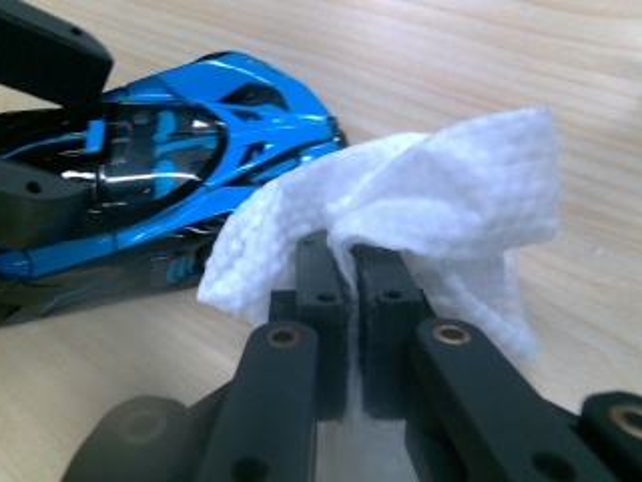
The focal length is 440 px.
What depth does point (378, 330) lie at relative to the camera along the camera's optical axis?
69 mm

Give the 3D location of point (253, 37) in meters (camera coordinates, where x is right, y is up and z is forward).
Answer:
(-0.027, 0.082, 0.174)

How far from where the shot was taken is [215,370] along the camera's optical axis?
0.111m

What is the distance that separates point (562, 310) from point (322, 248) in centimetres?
6.3

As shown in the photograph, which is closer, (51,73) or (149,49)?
(51,73)

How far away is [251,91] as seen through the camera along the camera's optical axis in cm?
12.8

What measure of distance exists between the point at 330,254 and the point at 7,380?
0.105 meters

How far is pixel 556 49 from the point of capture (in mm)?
144

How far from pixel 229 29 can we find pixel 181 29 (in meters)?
0.023

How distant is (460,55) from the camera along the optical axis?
0.150m

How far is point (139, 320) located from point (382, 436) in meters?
0.077

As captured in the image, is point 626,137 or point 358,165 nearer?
point 358,165

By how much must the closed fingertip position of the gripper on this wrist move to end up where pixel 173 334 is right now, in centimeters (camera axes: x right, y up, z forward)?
(-4.4, -1.9, 0.5)

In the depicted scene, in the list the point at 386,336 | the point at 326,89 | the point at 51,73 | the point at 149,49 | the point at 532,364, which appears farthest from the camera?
the point at 149,49

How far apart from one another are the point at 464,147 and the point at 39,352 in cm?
12.5

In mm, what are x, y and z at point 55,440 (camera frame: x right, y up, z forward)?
(-69, -52, 109)

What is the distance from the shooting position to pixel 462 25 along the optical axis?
15.7 cm

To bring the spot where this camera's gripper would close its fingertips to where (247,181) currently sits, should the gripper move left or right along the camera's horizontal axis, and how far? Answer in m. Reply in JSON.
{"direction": "left", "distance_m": 0.023}

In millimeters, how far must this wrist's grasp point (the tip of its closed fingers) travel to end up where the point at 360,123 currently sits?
55

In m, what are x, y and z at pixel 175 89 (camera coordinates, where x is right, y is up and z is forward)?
(-0.044, 0.046, 0.129)

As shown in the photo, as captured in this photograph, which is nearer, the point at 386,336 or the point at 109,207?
the point at 386,336

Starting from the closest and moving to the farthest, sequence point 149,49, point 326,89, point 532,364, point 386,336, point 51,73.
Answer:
point 386,336 < point 532,364 < point 51,73 < point 326,89 < point 149,49

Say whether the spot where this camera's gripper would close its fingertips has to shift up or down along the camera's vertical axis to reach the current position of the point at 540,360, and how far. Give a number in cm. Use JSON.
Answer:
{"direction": "down", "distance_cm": 2.1}

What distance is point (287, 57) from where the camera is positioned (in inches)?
6.47

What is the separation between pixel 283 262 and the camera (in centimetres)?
8.4

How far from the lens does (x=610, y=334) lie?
10.1 cm

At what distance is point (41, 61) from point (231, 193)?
0.067 meters
